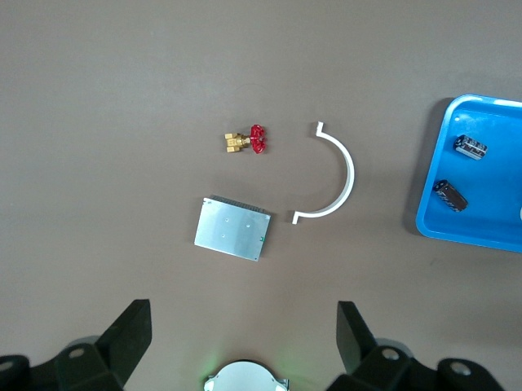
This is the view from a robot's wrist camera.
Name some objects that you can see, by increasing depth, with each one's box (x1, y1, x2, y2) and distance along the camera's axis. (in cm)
1. black cylindrical capacitor: [453, 135, 488, 160]; 55.3 cm
2. black cylindrical capacitor: [433, 180, 468, 212]; 57.8 cm
3. brass valve with red handle: [224, 125, 266, 154]; 58.2 cm
4. white curved plastic handle: [292, 121, 355, 224]; 59.2 cm
5. blue plastic tray: [416, 94, 522, 253]; 59.8 cm
6. silver metal box: [194, 196, 271, 261]; 60.6 cm

